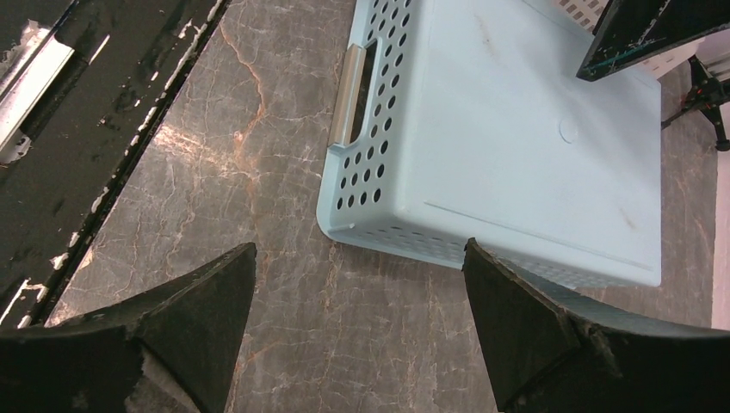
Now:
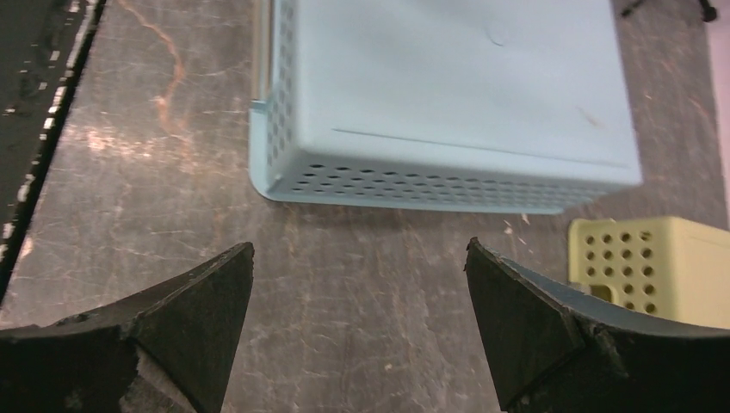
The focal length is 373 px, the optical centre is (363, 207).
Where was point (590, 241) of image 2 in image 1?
hidden
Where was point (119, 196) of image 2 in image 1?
[181, 223]
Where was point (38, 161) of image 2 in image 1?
[115, 175]
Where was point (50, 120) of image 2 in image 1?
[136, 137]
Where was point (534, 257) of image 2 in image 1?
hidden
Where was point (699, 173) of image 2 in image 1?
[692, 290]
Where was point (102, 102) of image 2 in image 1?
[185, 128]
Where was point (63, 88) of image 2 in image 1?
[154, 108]
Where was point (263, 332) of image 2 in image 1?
[286, 382]
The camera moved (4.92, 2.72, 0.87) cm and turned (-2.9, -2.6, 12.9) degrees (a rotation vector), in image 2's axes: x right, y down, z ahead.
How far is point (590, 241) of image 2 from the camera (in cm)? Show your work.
Match in image 1: hidden, so can't triangulate
Depth ≈ 34.7 cm
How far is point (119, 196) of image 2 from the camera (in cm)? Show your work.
Match in image 1: (181, 223)
Lens distortion: small
Corrected for the turn = (181, 223) rotated by (2.9, 2.6, -12.9) degrees = (208, 242)
Shift in x = 208 - 119 = 89 px
Pixels from centre = 208 - 363 = -155 px
Depth = (focal length · move right - pixels from centre · move ahead) / shift = (373 · 4.92 - (-155) · 0.87) / 89 = (1835.16 - (-134.85)) / 89 = 1970.01 / 89 = 22.1 cm
